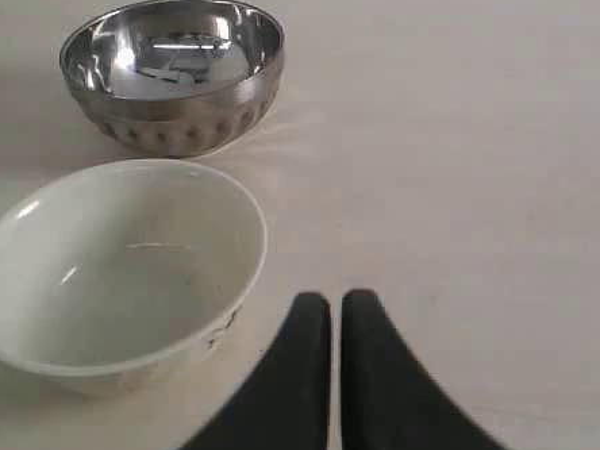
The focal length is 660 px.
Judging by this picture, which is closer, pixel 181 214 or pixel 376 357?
pixel 376 357

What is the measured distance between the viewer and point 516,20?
0.578 m

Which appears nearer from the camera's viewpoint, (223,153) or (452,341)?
(452,341)

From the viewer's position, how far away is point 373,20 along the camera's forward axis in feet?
1.910

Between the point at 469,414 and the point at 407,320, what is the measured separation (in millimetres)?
54

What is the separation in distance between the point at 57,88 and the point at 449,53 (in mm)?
306

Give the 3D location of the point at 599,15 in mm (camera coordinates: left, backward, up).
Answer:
(-273, -582, 191)

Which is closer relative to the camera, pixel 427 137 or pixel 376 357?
pixel 376 357

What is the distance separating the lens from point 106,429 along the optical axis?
0.949 feet

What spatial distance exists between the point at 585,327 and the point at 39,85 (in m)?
0.404

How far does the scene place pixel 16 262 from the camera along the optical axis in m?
0.321

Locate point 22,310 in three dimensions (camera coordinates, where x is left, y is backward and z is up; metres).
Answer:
(0.129, -0.327, -0.039)

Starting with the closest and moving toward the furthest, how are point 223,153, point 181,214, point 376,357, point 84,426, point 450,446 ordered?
point 450,446 → point 376,357 → point 84,426 → point 181,214 → point 223,153

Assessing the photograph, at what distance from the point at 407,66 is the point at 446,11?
11.8cm

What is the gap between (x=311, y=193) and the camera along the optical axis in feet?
1.312

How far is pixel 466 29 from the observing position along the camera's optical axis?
1.862ft

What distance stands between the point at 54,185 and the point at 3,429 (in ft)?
0.362

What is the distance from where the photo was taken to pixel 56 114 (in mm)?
469

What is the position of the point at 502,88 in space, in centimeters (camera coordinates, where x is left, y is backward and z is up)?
(-15.3, -48.9, 10.3)

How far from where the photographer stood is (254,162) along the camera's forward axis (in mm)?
425

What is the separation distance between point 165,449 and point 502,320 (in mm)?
163

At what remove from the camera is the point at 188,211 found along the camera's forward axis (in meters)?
0.350

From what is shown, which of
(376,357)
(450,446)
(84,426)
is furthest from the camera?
(84,426)
